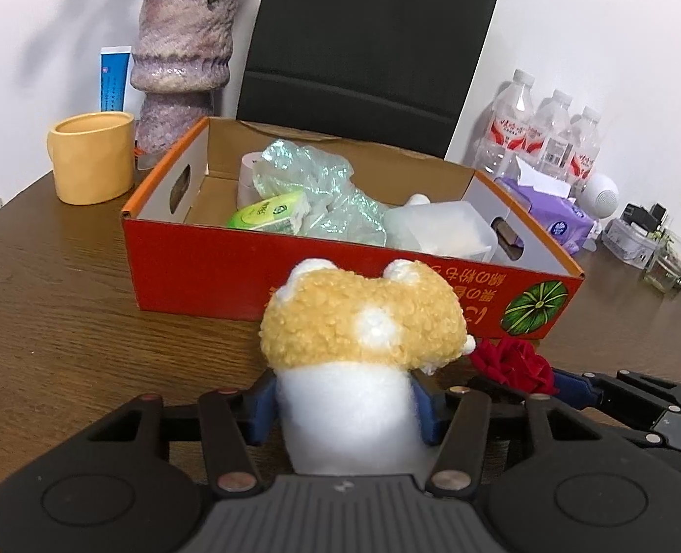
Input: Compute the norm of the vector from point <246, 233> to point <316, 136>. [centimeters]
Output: about 23.7 centimeters
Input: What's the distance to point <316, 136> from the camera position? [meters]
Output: about 0.384 meters
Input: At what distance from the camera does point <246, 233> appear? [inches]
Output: about 7.4 inches
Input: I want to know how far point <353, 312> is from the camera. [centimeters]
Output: about 13.3 centimeters
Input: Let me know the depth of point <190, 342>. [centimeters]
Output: about 20.9 centimeters
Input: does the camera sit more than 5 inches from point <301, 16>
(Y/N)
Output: Y
